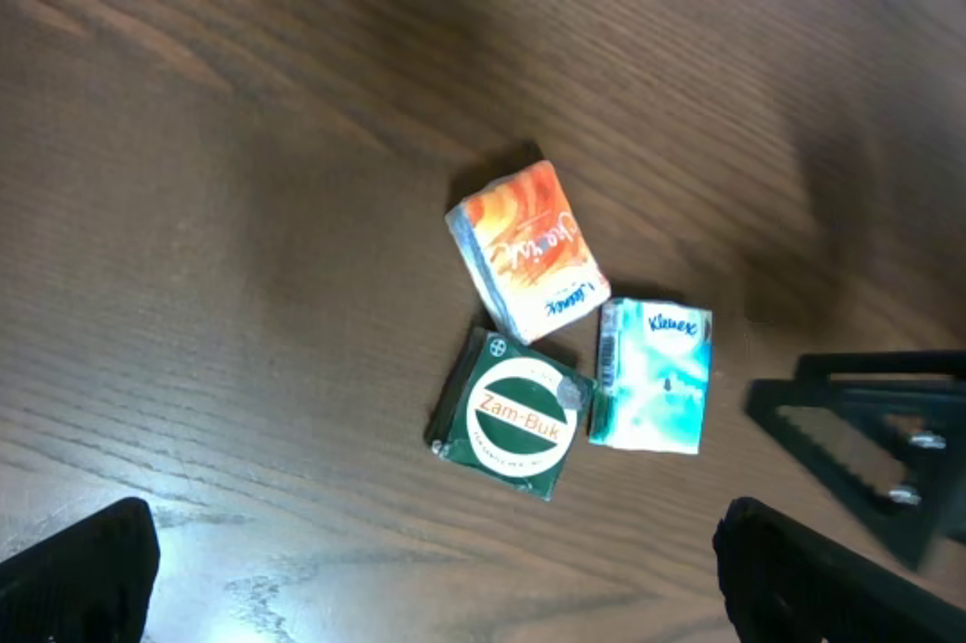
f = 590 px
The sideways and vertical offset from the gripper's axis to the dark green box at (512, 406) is 1.5 inches right and 3.2 inches down.
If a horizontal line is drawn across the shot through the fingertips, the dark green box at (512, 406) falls above it.
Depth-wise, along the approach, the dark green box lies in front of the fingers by 6.2 inches.
